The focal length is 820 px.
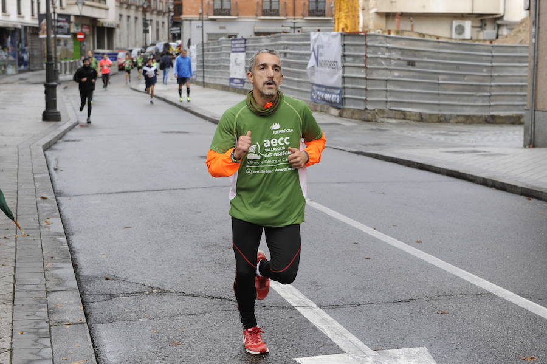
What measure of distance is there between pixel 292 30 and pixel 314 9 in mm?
3398

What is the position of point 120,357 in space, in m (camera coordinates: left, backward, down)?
(0.88, -4.71, 1.01)

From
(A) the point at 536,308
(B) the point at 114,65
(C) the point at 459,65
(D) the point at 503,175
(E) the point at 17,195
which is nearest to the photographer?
(A) the point at 536,308

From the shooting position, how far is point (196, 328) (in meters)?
5.22

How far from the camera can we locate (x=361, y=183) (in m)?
11.7

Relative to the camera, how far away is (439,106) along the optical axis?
72.1 feet

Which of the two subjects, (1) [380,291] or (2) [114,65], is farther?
(2) [114,65]

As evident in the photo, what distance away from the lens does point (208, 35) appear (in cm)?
7138

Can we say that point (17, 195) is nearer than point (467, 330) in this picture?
No

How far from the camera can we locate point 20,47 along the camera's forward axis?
2331 inches

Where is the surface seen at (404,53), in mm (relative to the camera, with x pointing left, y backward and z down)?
(-3427, -21469, -3356)

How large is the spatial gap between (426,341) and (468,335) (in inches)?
12.0

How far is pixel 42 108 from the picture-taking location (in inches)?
1041

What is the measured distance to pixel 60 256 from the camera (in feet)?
22.4

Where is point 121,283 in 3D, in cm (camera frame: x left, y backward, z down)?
(117, -633, 78)

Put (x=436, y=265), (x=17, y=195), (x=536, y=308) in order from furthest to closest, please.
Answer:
(x=17, y=195) → (x=436, y=265) → (x=536, y=308)

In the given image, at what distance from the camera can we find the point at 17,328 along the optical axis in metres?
4.87

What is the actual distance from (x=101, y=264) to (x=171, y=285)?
0.95 metres

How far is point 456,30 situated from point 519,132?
1278cm

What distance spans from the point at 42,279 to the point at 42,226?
2.19 m

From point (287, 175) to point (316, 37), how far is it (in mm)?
19867

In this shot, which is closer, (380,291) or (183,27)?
(380,291)

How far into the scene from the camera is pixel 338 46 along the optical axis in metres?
22.0
